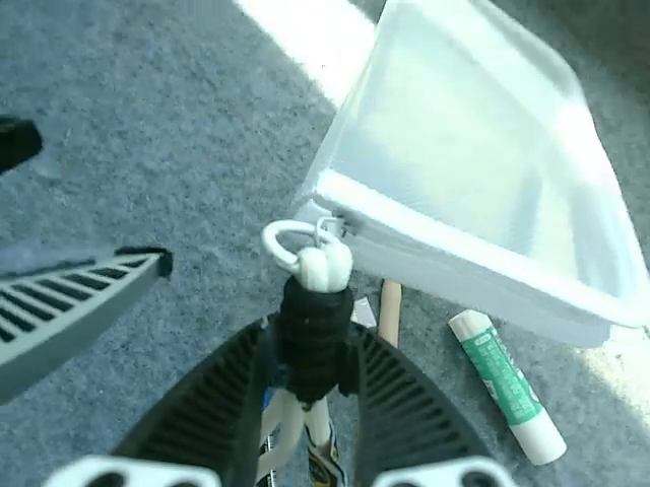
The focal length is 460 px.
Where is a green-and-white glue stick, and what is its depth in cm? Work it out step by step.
Position in the image: (505, 384)
Edge pixels: (491, 396), (524, 376)
Size in pixels = sqrt((524 - 491)^2 + (396 - 376)^2) = 39 px
Physical size ≈ 1.9 cm
Distance = focal length * physical size / size in pixels = 460 * 1.9 / 39 = 22.4 cm
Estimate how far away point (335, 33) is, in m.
0.285
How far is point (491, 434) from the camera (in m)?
0.238
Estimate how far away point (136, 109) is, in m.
0.263
